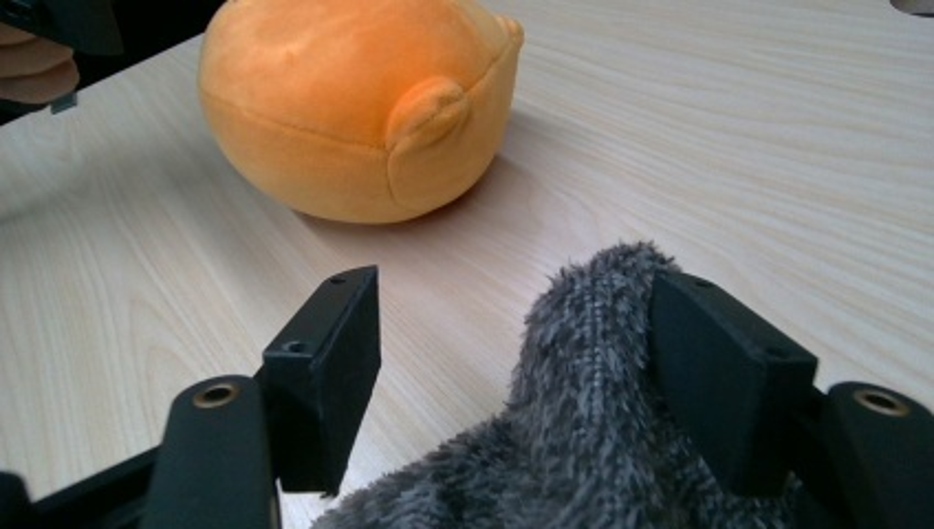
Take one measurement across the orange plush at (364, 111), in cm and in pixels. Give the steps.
Real size: about 12.5 cm
Edges: (203, 111), (507, 111)
Size in the image = 507 - 203 = 304 px
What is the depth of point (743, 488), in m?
0.069
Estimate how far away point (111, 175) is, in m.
0.335
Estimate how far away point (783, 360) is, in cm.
6.4
